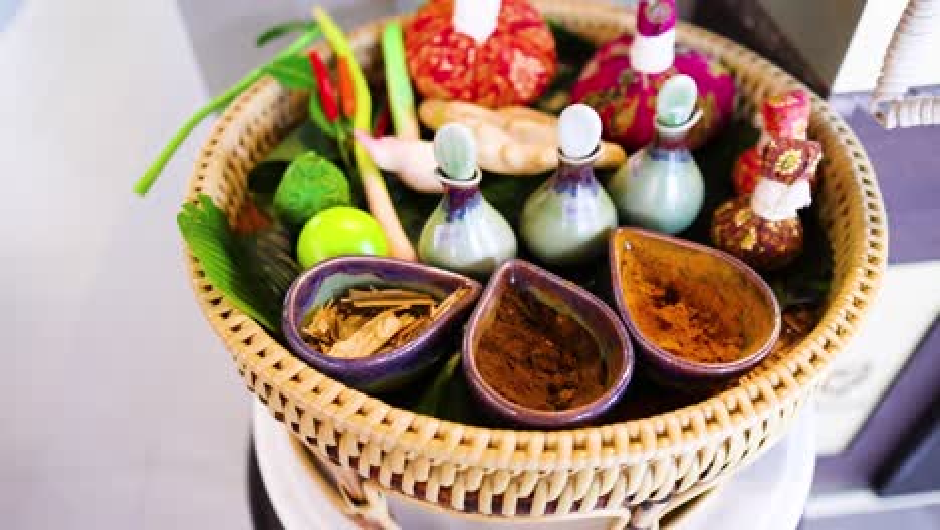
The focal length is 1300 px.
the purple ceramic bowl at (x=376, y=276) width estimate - 3 in
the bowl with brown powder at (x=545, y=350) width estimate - 3 in
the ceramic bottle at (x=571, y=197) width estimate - 2 in
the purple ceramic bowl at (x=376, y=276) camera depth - 28 in
